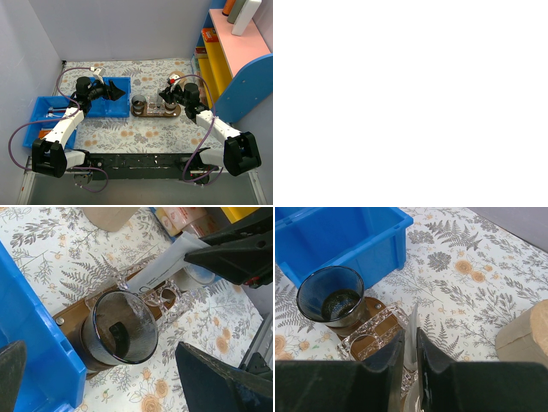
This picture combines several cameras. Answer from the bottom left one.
[INFO] the blue bin at (43, 340) ahead of fingertips along the tool axis: 7 centimetres
[INFO] left/right shift for the blue bin at (43, 340): 6 centimetres left
